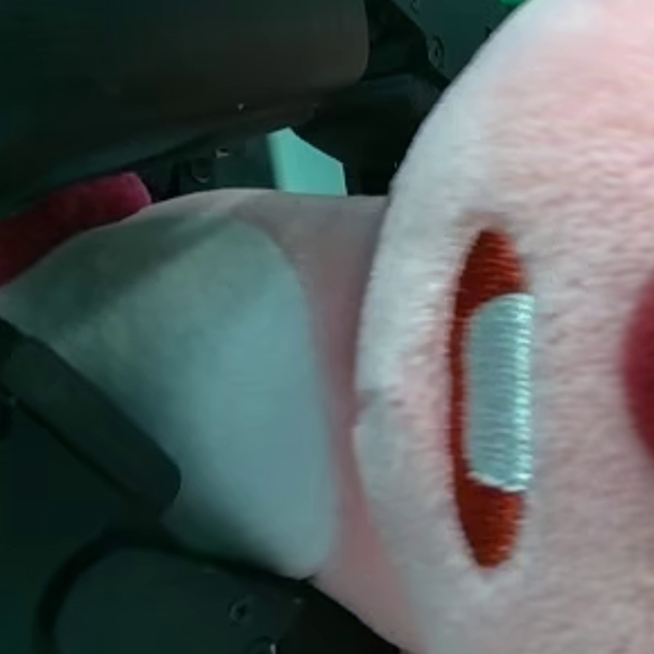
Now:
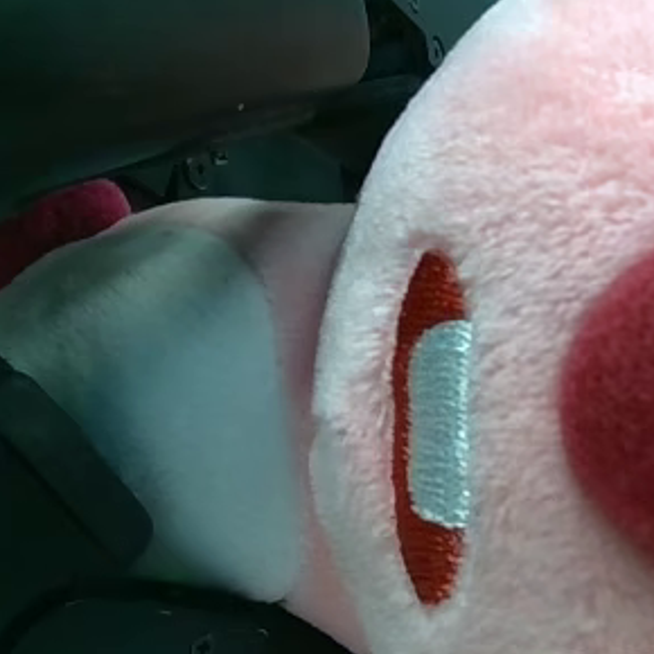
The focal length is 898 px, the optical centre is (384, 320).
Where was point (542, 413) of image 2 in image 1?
moved
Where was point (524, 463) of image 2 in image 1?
moved
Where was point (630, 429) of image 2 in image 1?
moved
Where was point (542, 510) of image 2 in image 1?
moved
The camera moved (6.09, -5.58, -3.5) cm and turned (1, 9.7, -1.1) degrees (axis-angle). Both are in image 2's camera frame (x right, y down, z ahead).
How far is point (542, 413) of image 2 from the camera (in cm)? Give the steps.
Match in image 1: it moved, so can't triangulate
Estimated depth ≈ 6.5 cm
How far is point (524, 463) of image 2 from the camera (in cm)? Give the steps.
Match in image 1: it moved, so can't triangulate
Estimated depth ≈ 6.6 cm
